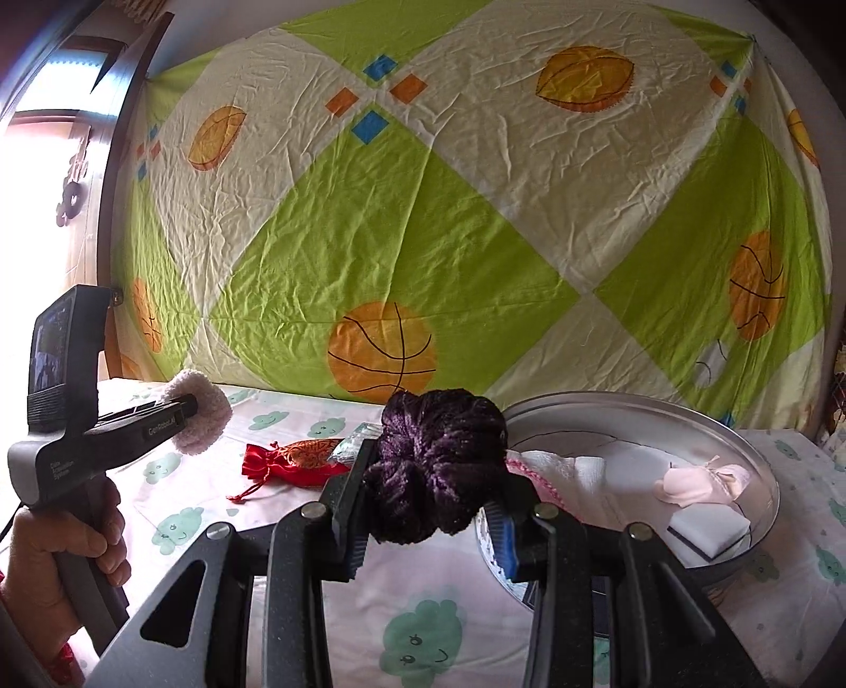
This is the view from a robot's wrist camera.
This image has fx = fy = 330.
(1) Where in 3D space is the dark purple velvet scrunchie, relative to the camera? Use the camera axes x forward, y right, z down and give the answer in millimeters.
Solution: [89, 4, 29]
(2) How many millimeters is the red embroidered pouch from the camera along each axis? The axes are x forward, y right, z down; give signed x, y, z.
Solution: [276, -121, 90]
